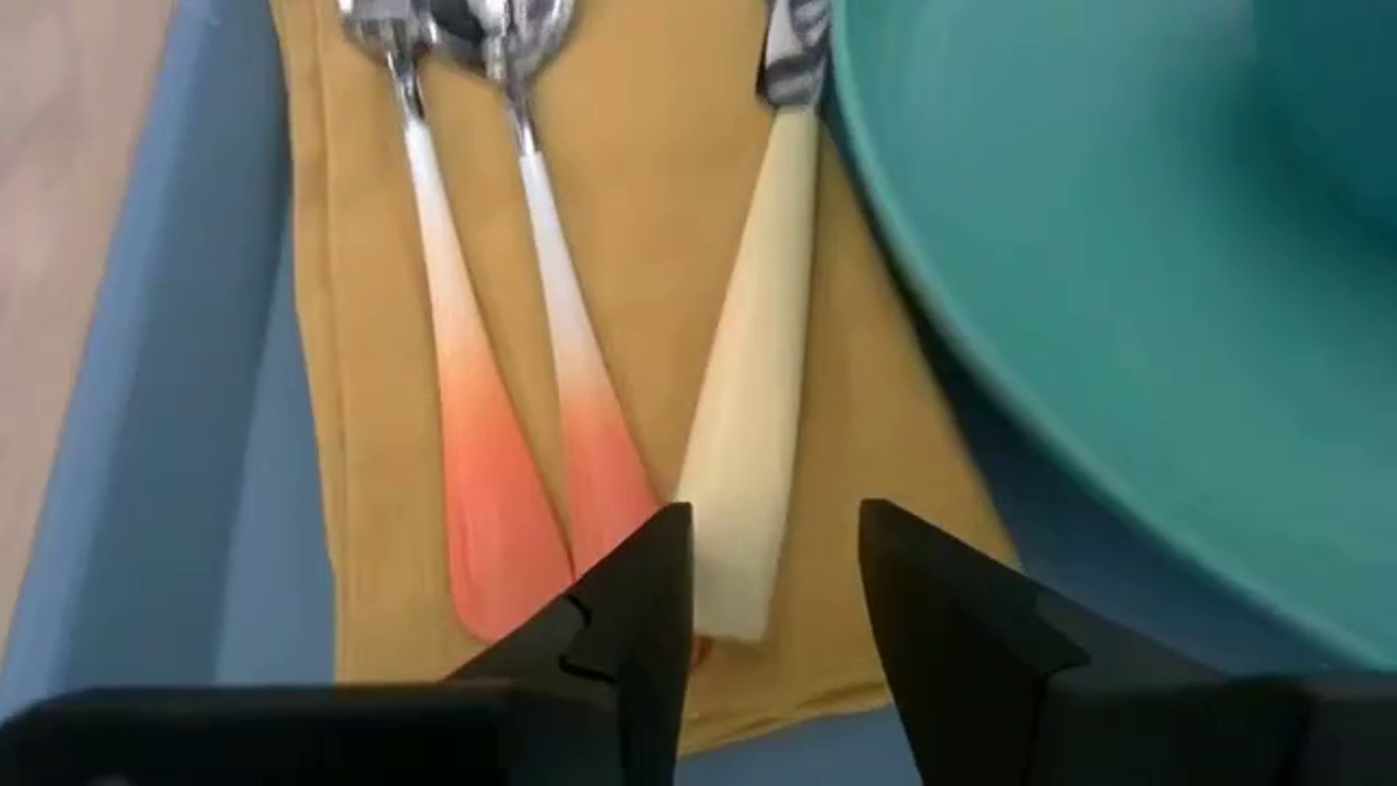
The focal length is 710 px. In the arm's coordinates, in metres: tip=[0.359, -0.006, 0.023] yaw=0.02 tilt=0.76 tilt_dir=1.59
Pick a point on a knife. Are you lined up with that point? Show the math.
Knife: pixel (743, 472)
Going straight down, the gripper lands at: (764, 541)
Offset right in the image: about -0.004 m
Offset up in the image: about 0.012 m
Image right, in the arm's axes = (cos(yaw), sin(yaw)) = (cos(0.02), sin(0.02)) = (1.000, 0.020)
Image up, in the arm's axes = (-sin(yaw), cos(yaw)) = (-0.020, 1.000)
Move = offset right * image right + offset up * image up = -0.004 * (1.000, 0.020) + 0.012 * (-0.020, 1.000) = (-0.004, 0.012) m
Goal = tip + move = (0.359, -0.006) + (-0.004, 0.012) = (0.355, 0.006) m
Distance to move = sqrt((-0.004)^2 + 0.012^2) = 0.013 m
Lined up (within 0.02 m)? 0.013 < 0.02, so yes
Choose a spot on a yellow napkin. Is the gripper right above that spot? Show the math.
Yellow napkin: pixel (634, 260)
Going straight down, the gripper lands at: (764, 541)
Offset right in the image: about -0.025 m
Offset up in the image: about 0.061 m
Image right, in the arm's axes = (cos(yaw), sin(yaw)) = (cos(0.02), sin(0.02)) = (1.000, 0.020)
Image up, in the arm's axes = (-sin(yaw), cos(yaw)) = (-0.020, 1.000)
Move = offset right * image right + offset up * image up = -0.025 * (1.000, 0.020) + 0.061 * (-0.020, 1.000) = (-0.026, 0.060) m
Goal = tip + move = (0.359, -0.006) + (-0.026, 0.060) = (0.333, 0.054) m
Distance to move = sqrt((-0.026)^2 + 0.060^2) = 0.065 m
Lined up (within 0.02 m)? 0.065 >= 0.02, so no
